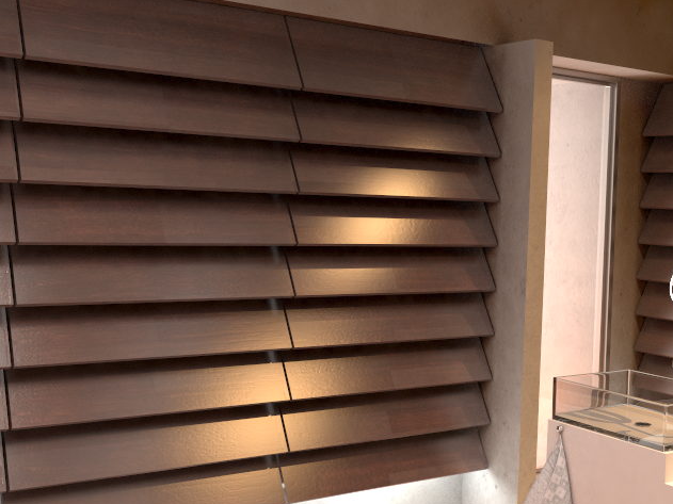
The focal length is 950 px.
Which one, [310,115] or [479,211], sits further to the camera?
[479,211]

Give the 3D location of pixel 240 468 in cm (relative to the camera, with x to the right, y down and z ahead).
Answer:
(-34, 78, 348)

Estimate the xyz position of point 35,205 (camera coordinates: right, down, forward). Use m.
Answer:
(-0.94, -0.15, 3.00)

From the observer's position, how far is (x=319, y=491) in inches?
141

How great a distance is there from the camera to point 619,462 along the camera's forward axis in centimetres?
260

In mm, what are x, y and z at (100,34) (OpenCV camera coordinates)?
(-762, -705, 3063)

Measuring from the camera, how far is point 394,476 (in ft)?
12.4

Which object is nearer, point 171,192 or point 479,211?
point 171,192

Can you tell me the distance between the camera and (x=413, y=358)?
3848 millimetres

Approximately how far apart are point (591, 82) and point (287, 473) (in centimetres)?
252

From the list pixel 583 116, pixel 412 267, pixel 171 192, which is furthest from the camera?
pixel 583 116

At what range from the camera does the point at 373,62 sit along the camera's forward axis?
3671 millimetres

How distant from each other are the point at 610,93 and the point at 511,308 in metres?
1.54

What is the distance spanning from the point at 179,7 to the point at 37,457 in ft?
5.13

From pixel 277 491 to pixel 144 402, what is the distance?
2.11 feet

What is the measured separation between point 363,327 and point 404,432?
468mm

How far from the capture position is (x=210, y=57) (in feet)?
10.7

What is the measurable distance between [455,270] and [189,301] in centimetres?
120

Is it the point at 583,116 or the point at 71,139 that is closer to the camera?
the point at 71,139

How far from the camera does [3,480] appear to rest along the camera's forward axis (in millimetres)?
2969

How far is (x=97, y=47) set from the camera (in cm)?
303

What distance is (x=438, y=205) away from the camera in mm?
3908

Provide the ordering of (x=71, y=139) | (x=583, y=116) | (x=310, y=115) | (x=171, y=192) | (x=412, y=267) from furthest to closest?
(x=583, y=116)
(x=412, y=267)
(x=310, y=115)
(x=171, y=192)
(x=71, y=139)
